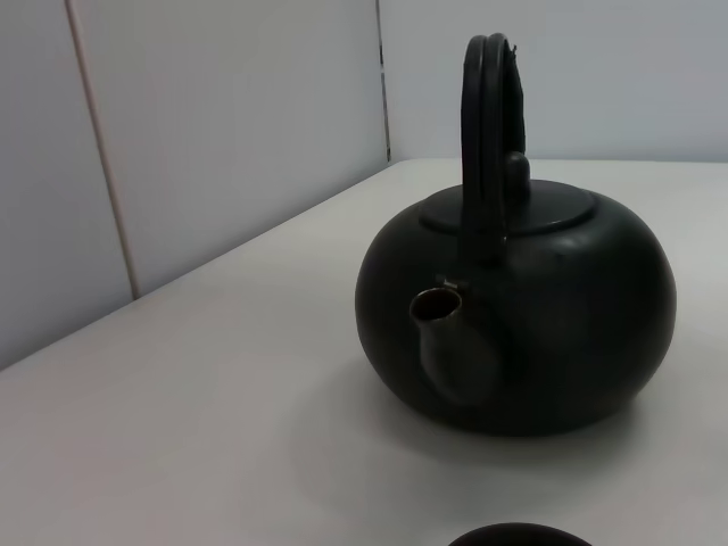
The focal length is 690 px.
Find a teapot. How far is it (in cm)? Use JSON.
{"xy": [546, 330], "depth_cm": 24.0}
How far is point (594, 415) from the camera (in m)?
0.261
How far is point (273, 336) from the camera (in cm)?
38.9
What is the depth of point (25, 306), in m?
0.394
